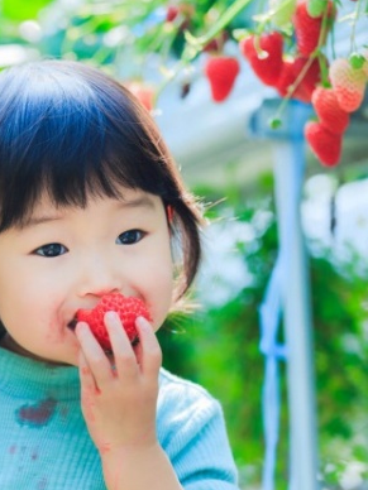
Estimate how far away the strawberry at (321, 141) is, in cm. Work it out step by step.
Edge pixels: (307, 122), (337, 165)
Actual span ≈ 3.1 cm
Span in pixels = sqrt((337 - 307)^2 + (165 - 122)^2) = 52 px
Focal length ≈ 1700 px
Depth = focal length * actual span / span in pixels = 1700 * 3.1 / 52 = 101.3 cm
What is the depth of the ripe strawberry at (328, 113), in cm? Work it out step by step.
Edge pixels: (314, 89), (344, 131)
Actual span ≈ 3.1 cm
Span in pixels = sqrt((344 - 314)^2 + (131 - 89)^2) = 52 px
Depth = focal length * actual span / span in pixels = 1700 * 3.1 / 52 = 101.3 cm
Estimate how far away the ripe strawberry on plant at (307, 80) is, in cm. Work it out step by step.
Edge pixels: (300, 56), (300, 100)
Actual span ≈ 2.7 cm
Span in pixels = 100 - 56 = 44 px
Depth = focal length * actual span / span in pixels = 1700 * 2.7 / 44 = 104.3 cm
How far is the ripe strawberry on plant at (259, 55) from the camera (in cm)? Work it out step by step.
Edge pixels: (272, 31), (272, 87)
Actual span ≈ 3.4 cm
Span in pixels = 87 - 31 = 56 px
Depth = focal length * actual span / span in pixels = 1700 * 3.4 / 56 = 103.2 cm
